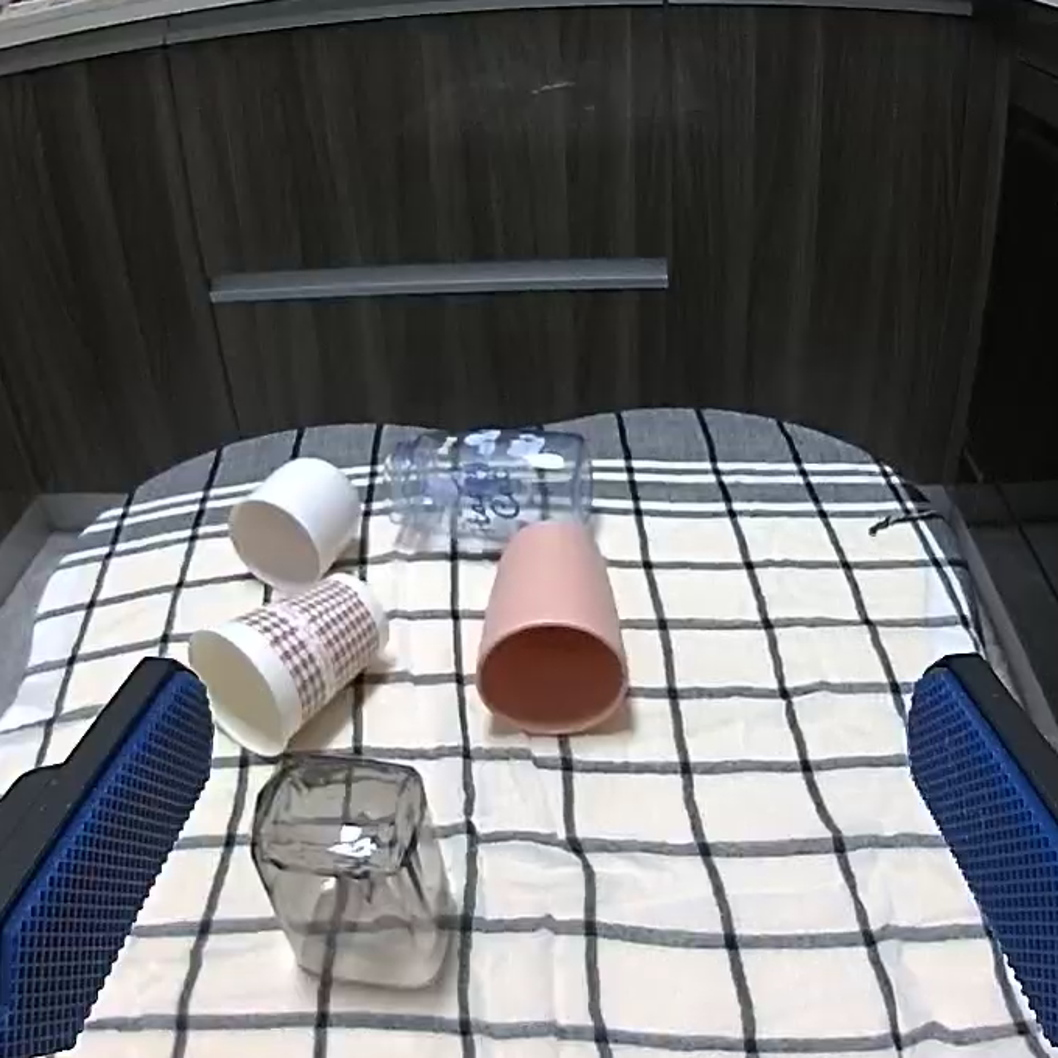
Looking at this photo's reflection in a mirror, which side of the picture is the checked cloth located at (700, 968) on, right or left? Left.
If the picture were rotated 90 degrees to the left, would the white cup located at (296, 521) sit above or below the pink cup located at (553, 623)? Below.
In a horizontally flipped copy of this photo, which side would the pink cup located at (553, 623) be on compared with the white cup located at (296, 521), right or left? Left.
